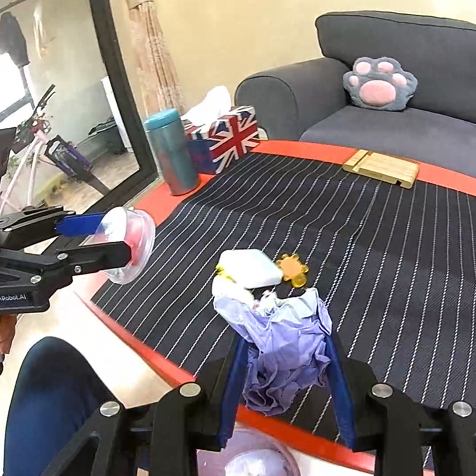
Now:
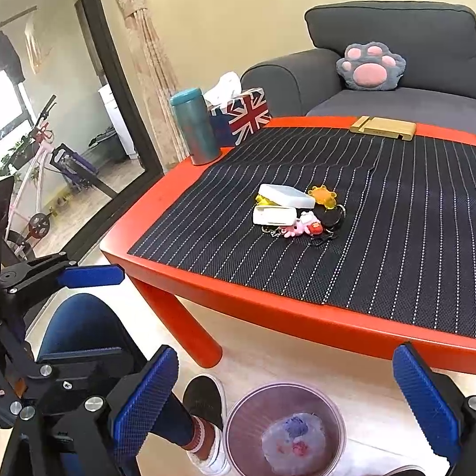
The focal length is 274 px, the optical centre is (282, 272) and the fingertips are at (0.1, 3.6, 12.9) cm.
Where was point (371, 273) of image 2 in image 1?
[326, 380]
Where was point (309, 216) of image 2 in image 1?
[271, 299]
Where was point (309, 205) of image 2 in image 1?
[273, 281]
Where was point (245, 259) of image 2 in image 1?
[198, 341]
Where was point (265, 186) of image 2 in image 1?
[226, 255]
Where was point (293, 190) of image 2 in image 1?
[260, 259]
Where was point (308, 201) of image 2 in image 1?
[273, 277]
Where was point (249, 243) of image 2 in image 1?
[206, 319]
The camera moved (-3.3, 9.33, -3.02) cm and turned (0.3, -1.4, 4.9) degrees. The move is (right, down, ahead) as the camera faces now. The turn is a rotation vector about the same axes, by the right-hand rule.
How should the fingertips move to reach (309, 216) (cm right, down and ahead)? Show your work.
Match in image 1: (271, 299)
Lens distortion: small
Corrected for the turn = (271, 299) rotated by (-0.3, 1.4, -4.9) degrees = (280, 301)
Shift in y = 301 - 216 = 85 px
Pixels from centre = 301 - 272 = 29 px
Depth = (focal length · move down - pixels from centre · move ahead) / shift = (274 · 9.33 - 29 · (-3.02)) / 85 = (2556.42 - (-87.58)) / 85 = 2644 / 85 = 31.1 cm
Right of the camera ≈ 3.1 cm
Down from the camera ≈ -6.6 cm
From the fingertips = (right, down, depth) - fingertips = (3.1, -6.6, 31.1) - (0.1, 3.6, 12.9) = (3.0, -10.2, 18.2) cm
Between the fingers? no
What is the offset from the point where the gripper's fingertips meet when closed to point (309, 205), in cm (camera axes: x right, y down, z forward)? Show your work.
Match in image 1: (273, 281)
Lens distortion: small
Corrected for the turn = (273, 281) rotated by (-0.3, 1.4, -4.9) degrees = (281, 283)
Shift in y = 283 - 205 = 78 px
Pixels from centre = 283 - 272 = 11 px
Depth = (focal length · move down - pixels from centre · move ahead) / shift = (274 · 9.33 - 11 · (-3.02)) / 78 = (2556.42 - (-33.22)) / 78 = 2589.64 / 78 = 33.2 cm
Right of the camera ≈ 3.3 cm
Down from the camera ≈ -8.4 cm
From the fingertips = (right, down, depth) - fingertips = (3.3, -8.4, 33.2) - (0.1, 3.6, 12.9) = (3.2, -12.0, 20.3) cm
Between the fingers? no
